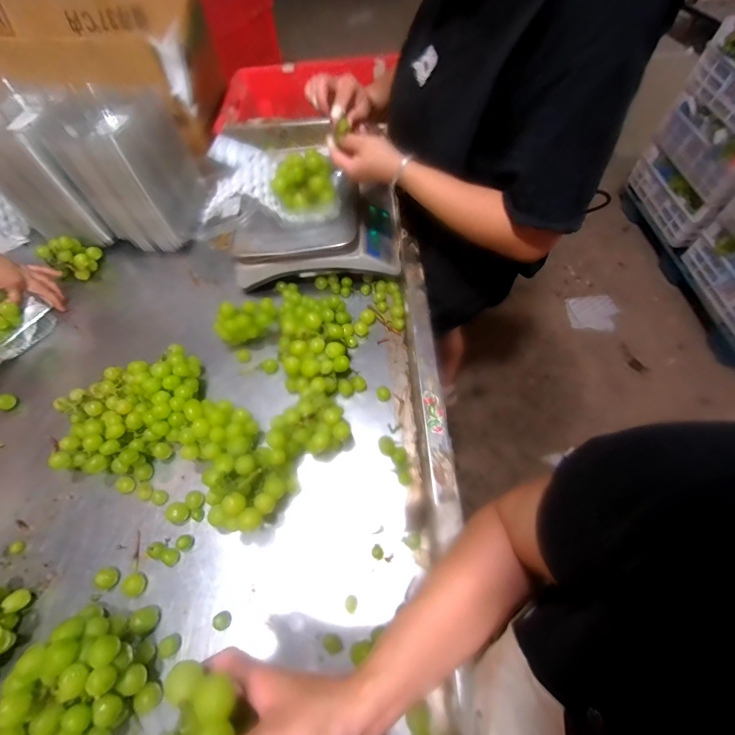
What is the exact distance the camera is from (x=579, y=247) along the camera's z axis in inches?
69.63

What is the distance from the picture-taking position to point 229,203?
0.734 metres

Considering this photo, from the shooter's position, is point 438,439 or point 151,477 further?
point 151,477

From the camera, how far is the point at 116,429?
1.846ft

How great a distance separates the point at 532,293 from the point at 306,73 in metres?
1.247

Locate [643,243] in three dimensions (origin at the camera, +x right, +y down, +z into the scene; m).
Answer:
(1.340, -0.601, 1.756)

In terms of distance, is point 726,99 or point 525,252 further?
point 726,99

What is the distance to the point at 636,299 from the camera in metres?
1.650

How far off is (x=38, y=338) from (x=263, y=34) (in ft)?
7.593

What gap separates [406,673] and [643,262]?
2067 millimetres

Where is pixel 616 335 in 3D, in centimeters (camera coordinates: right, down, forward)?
(108.0, -14.1, 156.5)

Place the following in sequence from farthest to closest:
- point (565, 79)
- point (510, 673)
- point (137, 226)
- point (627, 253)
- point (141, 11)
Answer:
point (627, 253)
point (141, 11)
point (137, 226)
point (565, 79)
point (510, 673)

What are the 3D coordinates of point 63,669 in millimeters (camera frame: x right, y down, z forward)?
(-319, 317, 379)

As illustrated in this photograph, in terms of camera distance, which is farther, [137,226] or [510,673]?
[137,226]

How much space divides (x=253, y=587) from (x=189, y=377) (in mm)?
337

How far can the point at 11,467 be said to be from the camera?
60.6 centimetres

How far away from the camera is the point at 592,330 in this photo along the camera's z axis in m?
1.590

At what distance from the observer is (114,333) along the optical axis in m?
0.777

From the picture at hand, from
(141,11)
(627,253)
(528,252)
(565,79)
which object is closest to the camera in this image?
(565,79)

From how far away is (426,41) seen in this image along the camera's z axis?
547 millimetres

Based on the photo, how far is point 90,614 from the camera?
1.458 feet

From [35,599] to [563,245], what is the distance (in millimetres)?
2124

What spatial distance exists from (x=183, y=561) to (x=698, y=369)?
1.887m
